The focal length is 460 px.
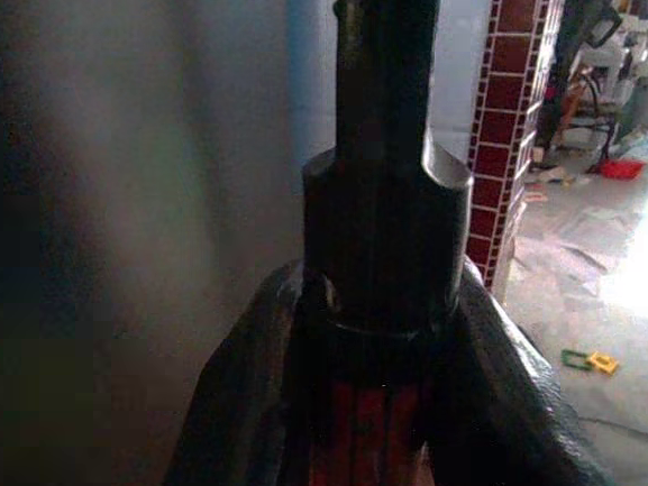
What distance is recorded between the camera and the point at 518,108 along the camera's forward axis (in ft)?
2.188

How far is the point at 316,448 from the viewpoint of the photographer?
0.078 m

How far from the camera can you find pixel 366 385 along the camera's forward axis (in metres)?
0.066

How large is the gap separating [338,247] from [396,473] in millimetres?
40

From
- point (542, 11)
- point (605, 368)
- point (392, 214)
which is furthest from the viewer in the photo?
point (605, 368)

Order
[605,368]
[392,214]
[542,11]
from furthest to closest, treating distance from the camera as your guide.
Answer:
1. [605,368]
2. [542,11]
3. [392,214]

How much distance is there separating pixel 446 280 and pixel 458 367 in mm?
13

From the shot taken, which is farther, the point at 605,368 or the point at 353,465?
the point at 605,368

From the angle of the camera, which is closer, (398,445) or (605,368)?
(398,445)

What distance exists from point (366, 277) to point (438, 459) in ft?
0.095

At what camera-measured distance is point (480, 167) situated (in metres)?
0.717

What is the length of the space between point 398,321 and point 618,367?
1.444 metres

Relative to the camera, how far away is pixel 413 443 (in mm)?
73

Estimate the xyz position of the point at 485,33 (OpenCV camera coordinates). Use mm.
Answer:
(229, -297, 649)

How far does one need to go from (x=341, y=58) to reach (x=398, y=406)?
0.164ft

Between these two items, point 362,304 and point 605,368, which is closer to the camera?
point 362,304

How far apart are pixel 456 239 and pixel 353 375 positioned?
24 millimetres

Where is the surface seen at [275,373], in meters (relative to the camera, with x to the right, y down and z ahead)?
(-0.006, 0.017, 0.061)

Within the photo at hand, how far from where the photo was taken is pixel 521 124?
672 mm

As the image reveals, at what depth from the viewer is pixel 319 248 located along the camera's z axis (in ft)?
0.213

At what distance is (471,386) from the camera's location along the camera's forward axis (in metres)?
0.060

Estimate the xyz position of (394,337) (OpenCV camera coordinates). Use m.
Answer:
(0.010, 0.013, 0.063)

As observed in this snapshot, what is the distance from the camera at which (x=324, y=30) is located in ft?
2.532
